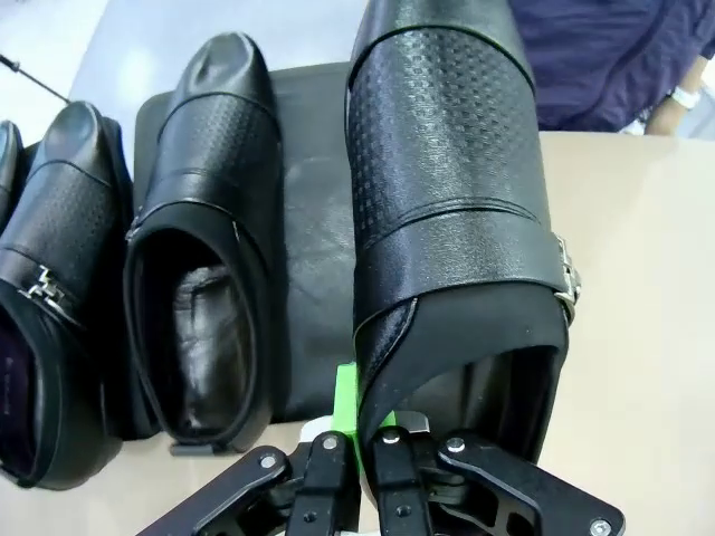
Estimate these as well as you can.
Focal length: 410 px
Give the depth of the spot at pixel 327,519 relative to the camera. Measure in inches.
3.1 inches
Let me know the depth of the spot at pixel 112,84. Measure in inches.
60.7 inches
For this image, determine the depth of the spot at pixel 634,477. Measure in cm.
29.7 centimeters
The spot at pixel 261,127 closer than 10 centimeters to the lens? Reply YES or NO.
NO
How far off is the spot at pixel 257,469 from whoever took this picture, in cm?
9.8 centimeters
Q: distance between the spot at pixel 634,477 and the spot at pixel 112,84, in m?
2.237 meters
